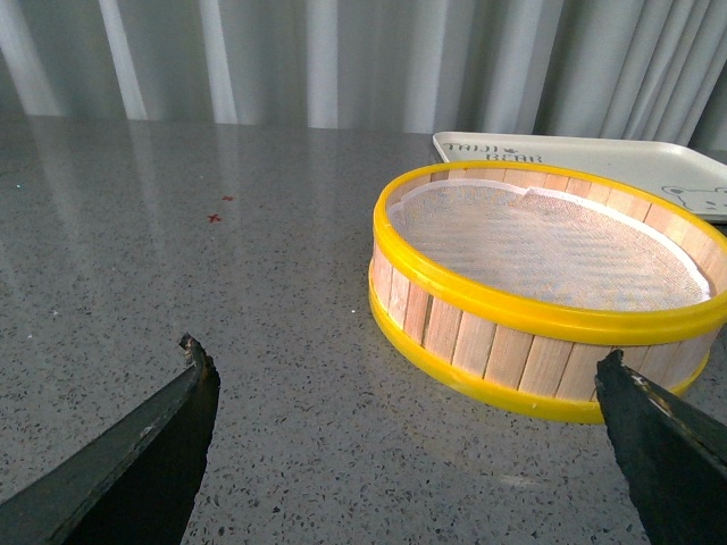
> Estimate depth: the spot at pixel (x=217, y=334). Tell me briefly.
Maybe 28.0 centimetres.
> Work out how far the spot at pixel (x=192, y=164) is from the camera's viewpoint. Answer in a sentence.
I'd say 55.0 centimetres.
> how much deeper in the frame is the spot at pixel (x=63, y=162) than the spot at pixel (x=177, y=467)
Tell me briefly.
Roughly 45.1 centimetres.
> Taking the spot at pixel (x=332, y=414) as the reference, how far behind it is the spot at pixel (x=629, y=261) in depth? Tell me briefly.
9.4 centimetres behind.
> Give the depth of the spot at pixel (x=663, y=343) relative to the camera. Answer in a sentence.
The camera is 20.9 centimetres from the spot at pixel (x=663, y=343).
